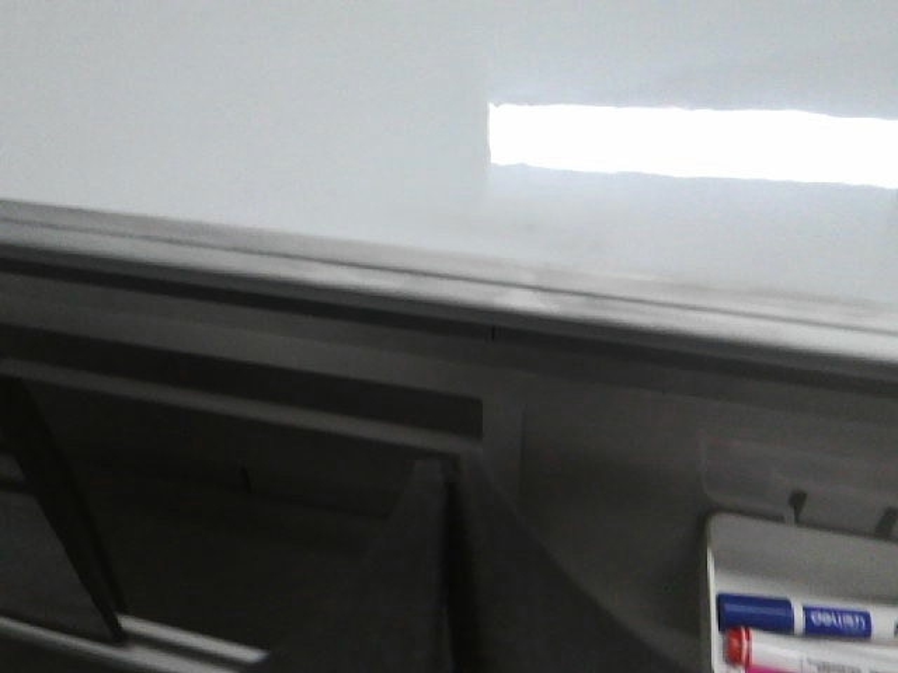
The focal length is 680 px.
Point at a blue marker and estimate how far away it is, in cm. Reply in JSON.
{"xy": [821, 617], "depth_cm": 31.2}
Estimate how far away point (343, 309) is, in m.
0.261
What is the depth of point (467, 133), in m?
0.259
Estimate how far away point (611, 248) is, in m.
0.241
